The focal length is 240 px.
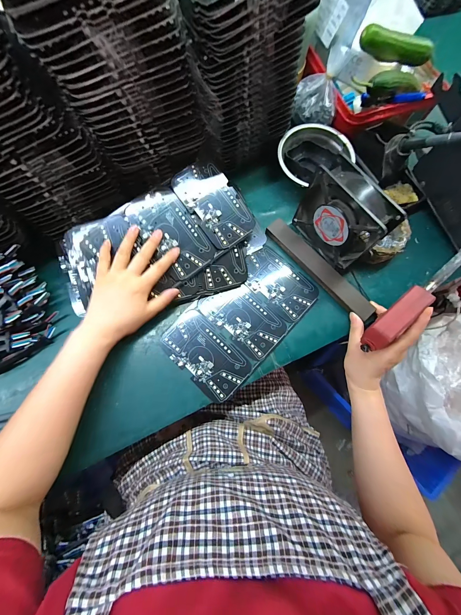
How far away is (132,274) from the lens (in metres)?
0.33

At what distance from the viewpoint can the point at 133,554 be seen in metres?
0.19

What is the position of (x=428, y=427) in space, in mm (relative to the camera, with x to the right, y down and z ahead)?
(512, 310, 629)

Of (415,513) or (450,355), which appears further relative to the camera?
(450,355)

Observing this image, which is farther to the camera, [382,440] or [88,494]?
[88,494]

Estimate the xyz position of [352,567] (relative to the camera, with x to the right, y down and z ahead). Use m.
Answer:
(0.093, 0.198, 0.185)

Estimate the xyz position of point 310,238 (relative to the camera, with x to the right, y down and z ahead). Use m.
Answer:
(0.134, -0.115, 0.407)

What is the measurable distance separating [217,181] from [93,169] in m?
0.17

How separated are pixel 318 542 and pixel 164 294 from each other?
0.31 metres

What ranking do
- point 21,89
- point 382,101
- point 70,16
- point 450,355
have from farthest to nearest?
point 450,355
point 382,101
point 21,89
point 70,16

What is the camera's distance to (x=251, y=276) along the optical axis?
390 mm

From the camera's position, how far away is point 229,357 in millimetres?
355

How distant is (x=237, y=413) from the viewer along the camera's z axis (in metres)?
0.41

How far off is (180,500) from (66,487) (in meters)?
0.59

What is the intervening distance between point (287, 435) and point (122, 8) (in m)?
0.55

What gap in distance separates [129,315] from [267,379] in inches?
10.34

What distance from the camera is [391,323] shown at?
285mm

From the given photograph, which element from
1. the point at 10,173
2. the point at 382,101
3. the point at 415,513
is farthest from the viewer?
the point at 382,101

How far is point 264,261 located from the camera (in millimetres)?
399

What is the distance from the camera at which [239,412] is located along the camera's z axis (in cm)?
41.3

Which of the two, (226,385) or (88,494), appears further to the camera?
(88,494)

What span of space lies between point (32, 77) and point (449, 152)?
0.54m

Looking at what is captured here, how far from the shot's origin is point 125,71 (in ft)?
0.79
